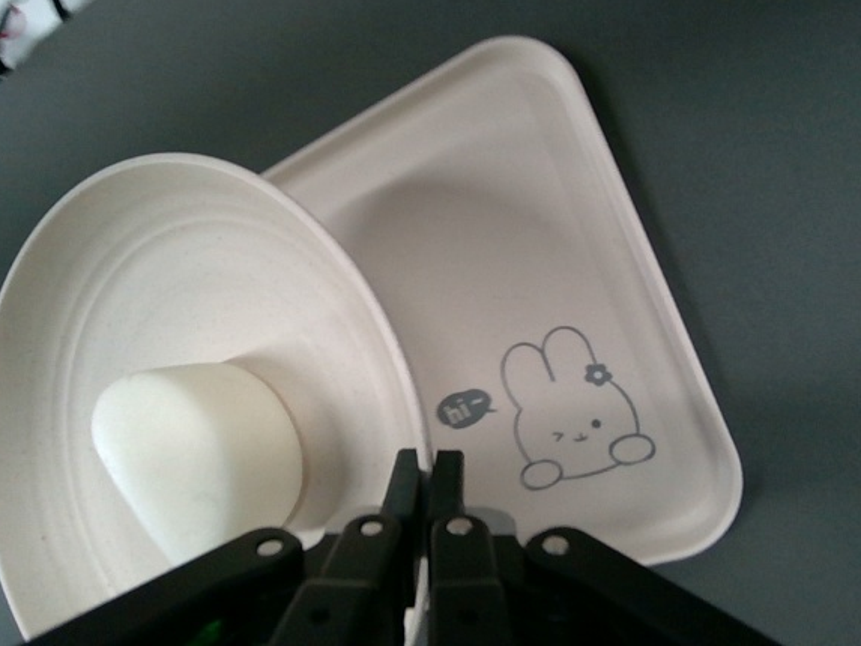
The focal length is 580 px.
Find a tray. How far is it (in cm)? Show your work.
Position in the image: (574, 227)
Opposite edges: (399, 90), (681, 557)
Apparent size = sqrt((681 - 399)^2 + (557 - 90)^2) = 546 px
Actual size ≈ 23.1 cm
Depth = focal length * actual size / apparent size = 580 * 23.1 / 546 = 24.5 cm
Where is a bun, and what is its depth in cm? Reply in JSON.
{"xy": [197, 457], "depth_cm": 15.0}
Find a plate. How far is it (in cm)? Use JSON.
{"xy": [154, 256], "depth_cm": 18.6}
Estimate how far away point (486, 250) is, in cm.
25.8
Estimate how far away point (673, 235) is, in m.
0.230
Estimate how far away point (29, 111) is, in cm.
38.1
